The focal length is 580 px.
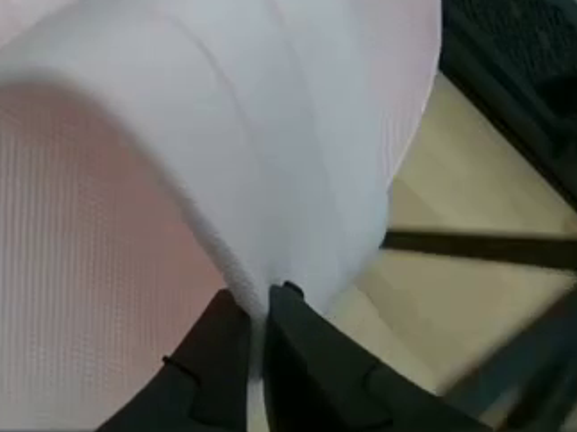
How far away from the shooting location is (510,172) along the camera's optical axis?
361 millimetres

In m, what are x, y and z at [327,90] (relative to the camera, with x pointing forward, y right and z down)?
(0.141, 0.009, -0.030)

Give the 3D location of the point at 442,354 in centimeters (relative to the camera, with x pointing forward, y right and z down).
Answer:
(34.5, 8.5, 7.8)

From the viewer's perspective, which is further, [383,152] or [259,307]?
[383,152]

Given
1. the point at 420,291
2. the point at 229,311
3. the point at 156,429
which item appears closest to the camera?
the point at 156,429

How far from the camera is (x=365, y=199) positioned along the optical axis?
15.6 cm

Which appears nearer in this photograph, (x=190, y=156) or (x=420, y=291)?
(x=190, y=156)

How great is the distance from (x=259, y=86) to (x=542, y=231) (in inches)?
11.62

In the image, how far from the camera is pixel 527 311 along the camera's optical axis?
1.203 ft

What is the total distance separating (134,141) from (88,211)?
0.129 feet

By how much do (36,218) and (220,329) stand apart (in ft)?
0.212

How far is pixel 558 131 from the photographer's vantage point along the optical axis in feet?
1.147

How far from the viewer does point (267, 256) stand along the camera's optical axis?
113mm

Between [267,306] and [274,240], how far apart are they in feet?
0.074

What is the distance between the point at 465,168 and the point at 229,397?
307mm

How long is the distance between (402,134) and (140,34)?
0.092m

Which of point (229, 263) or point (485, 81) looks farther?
point (485, 81)

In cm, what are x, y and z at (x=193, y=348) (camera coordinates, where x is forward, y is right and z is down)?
(7.7, -1.3, 1.8)

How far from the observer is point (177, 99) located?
103mm

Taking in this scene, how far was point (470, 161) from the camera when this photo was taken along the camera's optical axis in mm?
351

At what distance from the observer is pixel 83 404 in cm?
14.8

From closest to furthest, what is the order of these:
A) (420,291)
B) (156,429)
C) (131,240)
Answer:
(156,429) < (131,240) < (420,291)

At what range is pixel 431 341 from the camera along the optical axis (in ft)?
1.121
